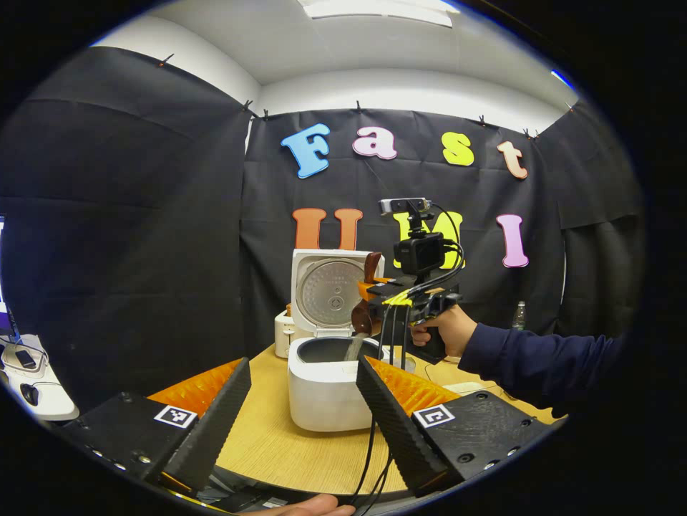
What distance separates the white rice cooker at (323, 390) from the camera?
approx. 28 cm

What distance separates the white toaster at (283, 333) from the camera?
approx. 65 cm

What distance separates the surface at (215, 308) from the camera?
approx. 83 cm

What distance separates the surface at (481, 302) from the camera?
approx. 89 cm

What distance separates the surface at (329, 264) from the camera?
approx. 52 cm

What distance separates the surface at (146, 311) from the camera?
approx. 55 cm

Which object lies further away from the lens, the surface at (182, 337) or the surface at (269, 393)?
the surface at (182, 337)

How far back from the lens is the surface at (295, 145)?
approx. 103 cm

